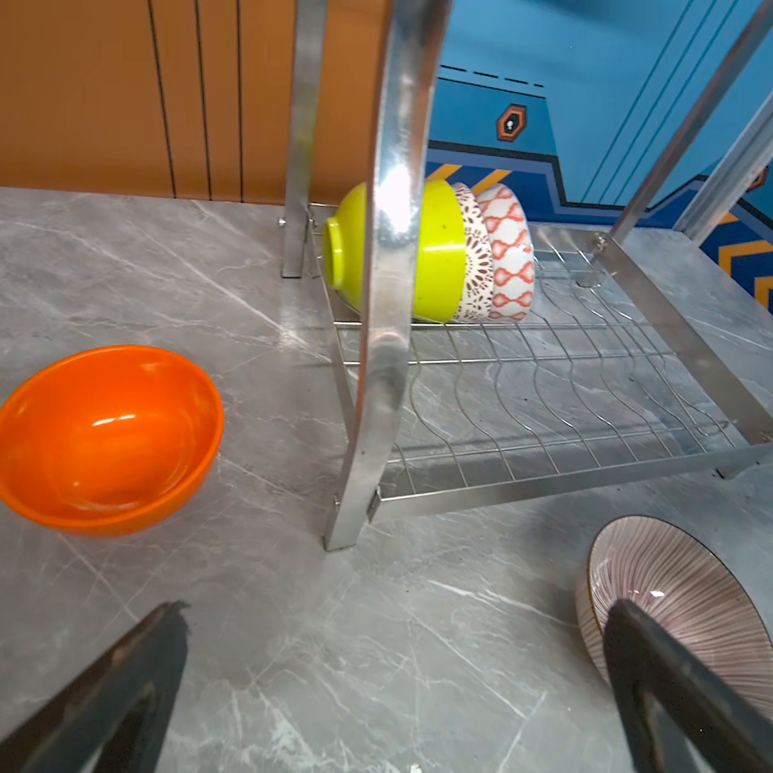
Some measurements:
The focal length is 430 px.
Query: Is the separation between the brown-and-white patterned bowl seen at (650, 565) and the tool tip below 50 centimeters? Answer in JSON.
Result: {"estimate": true}
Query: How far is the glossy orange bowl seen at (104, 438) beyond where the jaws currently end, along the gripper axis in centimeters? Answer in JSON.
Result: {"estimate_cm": 15.9}
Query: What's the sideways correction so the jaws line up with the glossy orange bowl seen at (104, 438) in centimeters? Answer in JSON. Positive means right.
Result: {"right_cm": -18.0}
